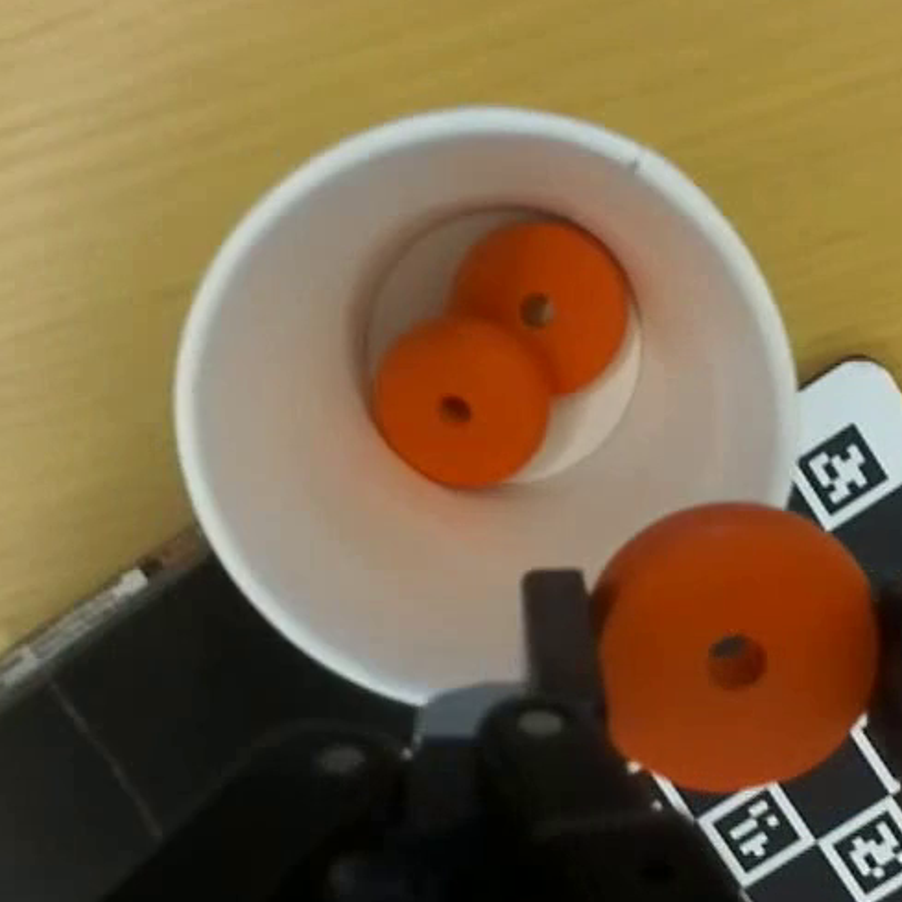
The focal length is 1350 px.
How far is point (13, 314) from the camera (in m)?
0.30
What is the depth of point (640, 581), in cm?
16.2
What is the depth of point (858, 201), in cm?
28.9
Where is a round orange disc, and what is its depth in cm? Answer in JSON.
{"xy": [738, 587], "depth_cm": 16.1}
